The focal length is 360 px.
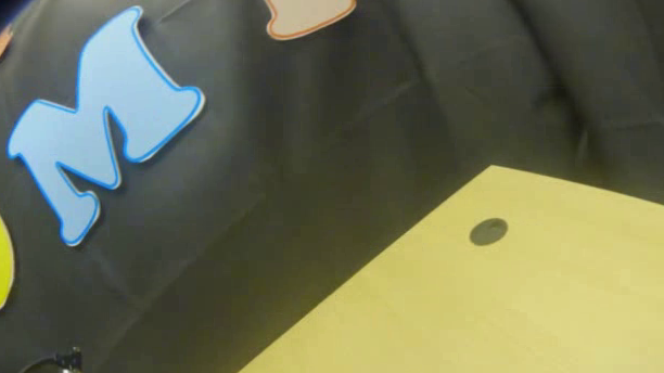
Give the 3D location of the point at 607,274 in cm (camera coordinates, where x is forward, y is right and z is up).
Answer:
(26.1, 26.3, -8.2)

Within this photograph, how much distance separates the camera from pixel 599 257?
28.6 cm

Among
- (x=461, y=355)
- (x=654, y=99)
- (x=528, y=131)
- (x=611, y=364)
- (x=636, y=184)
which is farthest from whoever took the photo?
(x=528, y=131)

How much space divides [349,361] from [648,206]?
1.373ft

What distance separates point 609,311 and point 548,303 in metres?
0.06

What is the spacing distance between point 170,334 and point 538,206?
0.62 meters

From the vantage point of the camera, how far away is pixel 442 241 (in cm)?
48.7

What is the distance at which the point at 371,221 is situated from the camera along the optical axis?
0.58 metres

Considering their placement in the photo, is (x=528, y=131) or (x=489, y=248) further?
(x=528, y=131)

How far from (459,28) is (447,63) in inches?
3.01

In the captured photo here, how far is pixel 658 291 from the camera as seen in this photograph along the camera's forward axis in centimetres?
20.6

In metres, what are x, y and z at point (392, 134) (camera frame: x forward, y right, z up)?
(0.574, 0.093, 0.097)

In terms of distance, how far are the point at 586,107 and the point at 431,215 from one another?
34.7cm

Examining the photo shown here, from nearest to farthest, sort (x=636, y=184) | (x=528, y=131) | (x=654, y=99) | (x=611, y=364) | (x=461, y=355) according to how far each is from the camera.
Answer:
(x=611, y=364) < (x=461, y=355) < (x=654, y=99) < (x=636, y=184) < (x=528, y=131)

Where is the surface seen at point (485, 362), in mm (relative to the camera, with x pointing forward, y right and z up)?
(264, 136, -178)

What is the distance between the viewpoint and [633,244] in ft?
0.88

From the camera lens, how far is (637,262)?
0.812ft

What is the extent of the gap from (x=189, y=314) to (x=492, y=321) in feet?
1.53

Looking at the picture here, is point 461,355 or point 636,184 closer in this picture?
point 461,355

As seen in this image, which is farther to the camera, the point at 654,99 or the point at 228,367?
the point at 228,367

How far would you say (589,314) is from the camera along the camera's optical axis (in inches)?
9.33

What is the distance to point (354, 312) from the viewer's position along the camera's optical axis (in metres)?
0.46

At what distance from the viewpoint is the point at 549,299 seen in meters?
0.28
